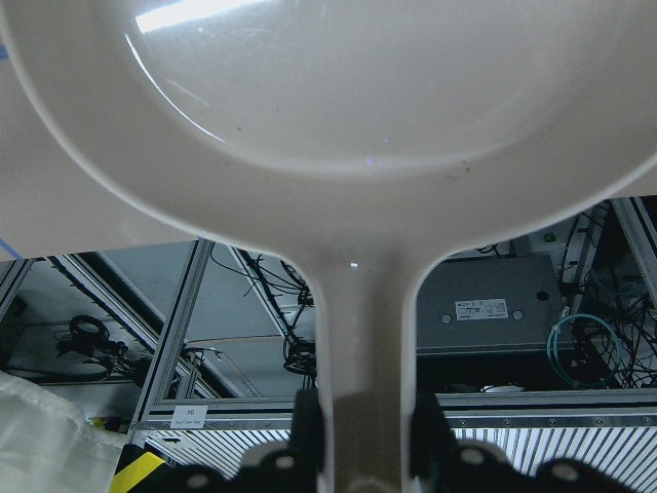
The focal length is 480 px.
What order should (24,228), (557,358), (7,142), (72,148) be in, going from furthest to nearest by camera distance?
(557,358)
(24,228)
(7,142)
(72,148)

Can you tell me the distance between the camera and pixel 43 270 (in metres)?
1.81

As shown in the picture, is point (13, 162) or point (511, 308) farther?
point (511, 308)

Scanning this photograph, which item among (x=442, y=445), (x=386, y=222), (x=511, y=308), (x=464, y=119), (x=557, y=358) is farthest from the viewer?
(x=511, y=308)

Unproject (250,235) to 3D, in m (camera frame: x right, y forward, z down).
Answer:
(-0.025, 0.153, -0.004)

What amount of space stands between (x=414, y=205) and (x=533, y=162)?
4.4cm

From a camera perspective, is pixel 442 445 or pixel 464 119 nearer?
pixel 442 445

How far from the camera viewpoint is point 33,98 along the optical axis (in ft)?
0.45

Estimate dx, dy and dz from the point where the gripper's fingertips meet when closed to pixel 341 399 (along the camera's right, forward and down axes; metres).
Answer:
(-0.009, -0.021, -0.014)

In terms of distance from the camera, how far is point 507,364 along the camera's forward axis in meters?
1.26

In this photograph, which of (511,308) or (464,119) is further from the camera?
(511,308)

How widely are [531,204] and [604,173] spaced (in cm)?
2.3

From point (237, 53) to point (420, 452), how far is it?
0.16m

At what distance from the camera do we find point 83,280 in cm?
183.6

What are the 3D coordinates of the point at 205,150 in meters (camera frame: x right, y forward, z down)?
(-0.048, 0.184, -0.038)

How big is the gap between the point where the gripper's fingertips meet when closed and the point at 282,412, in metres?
0.88

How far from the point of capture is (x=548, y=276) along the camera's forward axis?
53.22 inches

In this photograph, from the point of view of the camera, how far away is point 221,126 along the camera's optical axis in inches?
7.57

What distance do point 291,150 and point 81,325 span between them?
221.5 cm

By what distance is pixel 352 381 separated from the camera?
0.460ft

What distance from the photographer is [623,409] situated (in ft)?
2.77

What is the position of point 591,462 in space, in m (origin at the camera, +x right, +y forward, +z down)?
(0.549, 0.993, 0.450)

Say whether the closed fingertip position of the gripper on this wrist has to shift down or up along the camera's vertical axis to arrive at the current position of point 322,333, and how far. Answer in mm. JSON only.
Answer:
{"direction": "up", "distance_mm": 31}

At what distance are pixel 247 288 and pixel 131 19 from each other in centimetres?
175.0

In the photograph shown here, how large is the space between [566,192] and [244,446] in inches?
41.73

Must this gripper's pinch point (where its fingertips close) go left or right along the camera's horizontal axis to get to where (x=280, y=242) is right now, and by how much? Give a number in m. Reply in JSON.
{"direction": "left", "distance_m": 0.028}

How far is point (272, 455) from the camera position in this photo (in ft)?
0.38
